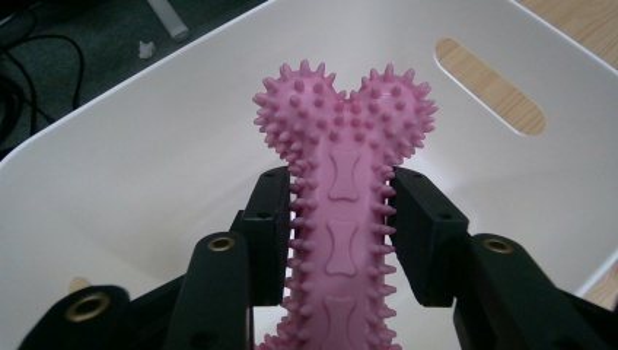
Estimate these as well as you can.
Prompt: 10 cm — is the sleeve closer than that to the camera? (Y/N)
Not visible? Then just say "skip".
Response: skip

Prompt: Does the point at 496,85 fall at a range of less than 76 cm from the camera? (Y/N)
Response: Y

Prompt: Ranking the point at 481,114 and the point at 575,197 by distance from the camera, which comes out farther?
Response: The point at 481,114, by depth.

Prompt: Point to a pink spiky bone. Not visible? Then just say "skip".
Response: 343,197

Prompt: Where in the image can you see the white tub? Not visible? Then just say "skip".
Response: 131,181

